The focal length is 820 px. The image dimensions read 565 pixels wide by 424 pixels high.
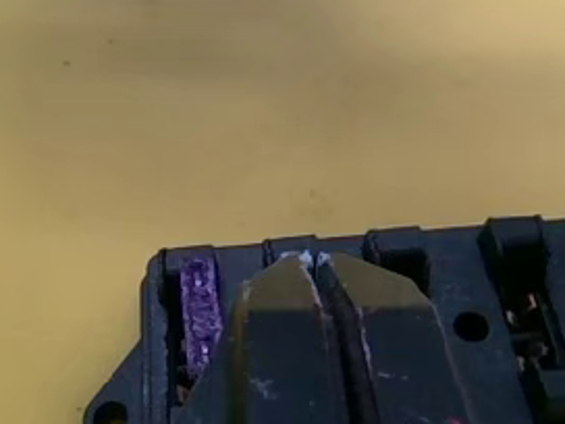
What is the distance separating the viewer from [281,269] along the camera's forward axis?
0.291 feet

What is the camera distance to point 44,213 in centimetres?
15.1

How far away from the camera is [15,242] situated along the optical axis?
0.480 ft

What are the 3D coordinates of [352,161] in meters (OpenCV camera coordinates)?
(0.014, -0.011, 0.167)

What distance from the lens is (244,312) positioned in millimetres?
76

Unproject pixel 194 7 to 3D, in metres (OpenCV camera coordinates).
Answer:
(-0.021, -0.049, 0.193)

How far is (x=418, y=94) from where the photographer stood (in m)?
0.181

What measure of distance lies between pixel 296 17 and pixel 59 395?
4.20 inches

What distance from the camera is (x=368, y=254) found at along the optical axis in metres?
0.130

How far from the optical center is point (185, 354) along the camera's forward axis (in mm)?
119

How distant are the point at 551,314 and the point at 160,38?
107 mm

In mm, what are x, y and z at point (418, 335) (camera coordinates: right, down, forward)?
(12, 11, 73)

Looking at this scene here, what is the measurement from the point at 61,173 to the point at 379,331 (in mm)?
100

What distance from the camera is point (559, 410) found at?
110 millimetres

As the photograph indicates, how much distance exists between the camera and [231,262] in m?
0.127

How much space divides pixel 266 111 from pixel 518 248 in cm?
6.8

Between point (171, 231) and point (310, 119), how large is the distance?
0.041 m

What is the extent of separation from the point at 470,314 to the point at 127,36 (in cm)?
10.4
